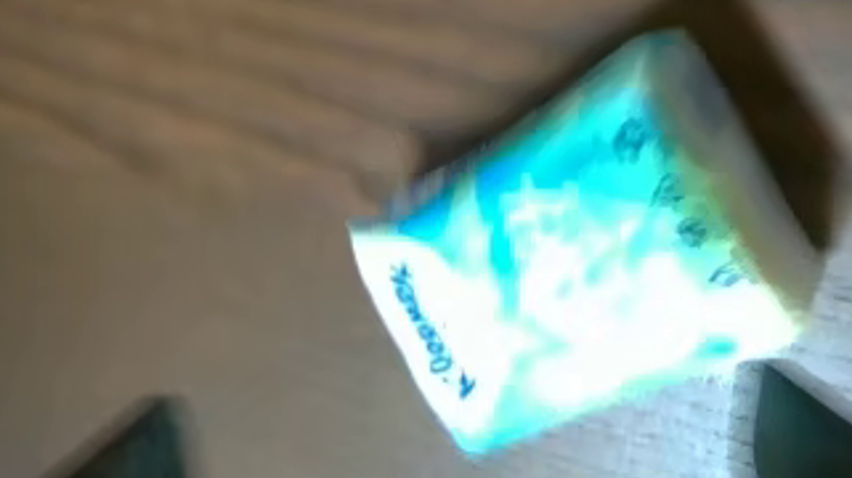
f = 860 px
**Length of the packet?**
Physically, the packet is about 7.3 cm in length.

**I want to know how far the packet is from the camera.**
Looking through the camera, the packet is about 13.7 cm away.

**Jaw opening for the packet?**
The real-world width of the packet is close to 4.8 cm.

